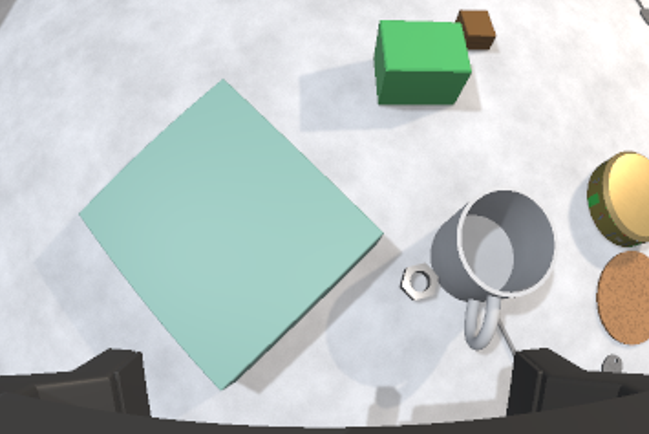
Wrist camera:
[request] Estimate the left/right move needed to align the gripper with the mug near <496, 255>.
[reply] Right: 137 mm
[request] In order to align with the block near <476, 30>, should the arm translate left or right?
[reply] Right
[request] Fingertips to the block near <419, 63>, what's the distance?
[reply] 276 mm
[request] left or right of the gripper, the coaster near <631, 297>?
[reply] Right
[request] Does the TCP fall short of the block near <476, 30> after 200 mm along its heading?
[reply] Yep
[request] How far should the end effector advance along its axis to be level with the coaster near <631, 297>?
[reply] 220 mm
